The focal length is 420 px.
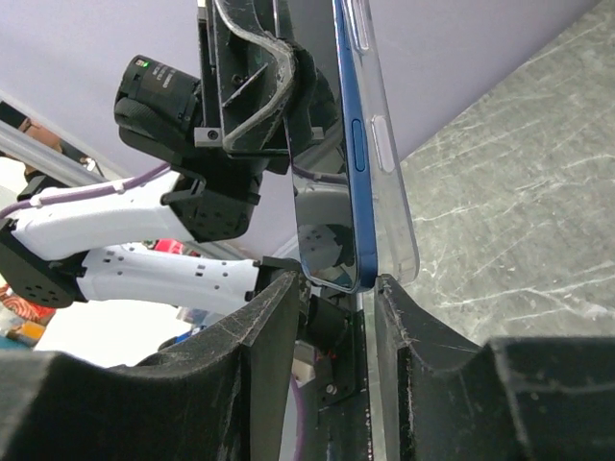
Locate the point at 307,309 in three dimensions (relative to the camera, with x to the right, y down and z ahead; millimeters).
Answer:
(1, 98, 522)

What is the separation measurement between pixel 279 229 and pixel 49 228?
1.531 ft

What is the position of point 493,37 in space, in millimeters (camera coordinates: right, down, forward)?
(267, -277, 568)

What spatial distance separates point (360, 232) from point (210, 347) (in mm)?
78

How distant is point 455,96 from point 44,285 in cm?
60.0

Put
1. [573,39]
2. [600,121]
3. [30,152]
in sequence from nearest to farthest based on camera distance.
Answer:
[600,121] < [573,39] < [30,152]

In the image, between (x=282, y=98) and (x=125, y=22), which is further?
(x=125, y=22)

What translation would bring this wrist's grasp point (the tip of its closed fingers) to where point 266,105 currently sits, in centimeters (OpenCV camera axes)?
(-3.0, -7.7, 4.8)

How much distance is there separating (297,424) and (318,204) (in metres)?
0.461

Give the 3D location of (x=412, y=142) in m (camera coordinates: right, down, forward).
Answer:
(0.179, -0.149, 0.692)

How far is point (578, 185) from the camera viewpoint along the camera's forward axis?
398 mm

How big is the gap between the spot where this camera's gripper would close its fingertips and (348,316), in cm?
44.1

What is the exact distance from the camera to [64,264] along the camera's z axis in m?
0.479

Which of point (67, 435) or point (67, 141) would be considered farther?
point (67, 141)

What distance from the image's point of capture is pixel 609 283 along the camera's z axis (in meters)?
0.326

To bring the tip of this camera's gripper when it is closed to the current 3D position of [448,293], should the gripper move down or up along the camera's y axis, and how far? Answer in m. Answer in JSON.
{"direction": "down", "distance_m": 0.054}

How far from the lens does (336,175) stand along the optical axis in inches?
6.38

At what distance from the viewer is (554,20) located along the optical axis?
0.544 meters

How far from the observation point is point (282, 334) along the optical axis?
0.112 metres

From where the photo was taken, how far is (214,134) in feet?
0.807

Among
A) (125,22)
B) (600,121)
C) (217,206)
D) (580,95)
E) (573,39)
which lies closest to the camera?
(217,206)

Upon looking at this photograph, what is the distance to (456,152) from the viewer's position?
0.587 m

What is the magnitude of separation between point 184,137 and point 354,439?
366 millimetres

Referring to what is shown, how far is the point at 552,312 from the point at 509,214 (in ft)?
0.439

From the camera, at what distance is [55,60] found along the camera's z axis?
0.689 meters

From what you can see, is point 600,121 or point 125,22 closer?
point 600,121

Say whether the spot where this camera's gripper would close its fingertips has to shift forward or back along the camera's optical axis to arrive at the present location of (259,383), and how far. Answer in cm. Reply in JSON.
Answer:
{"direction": "back", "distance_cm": 6.2}
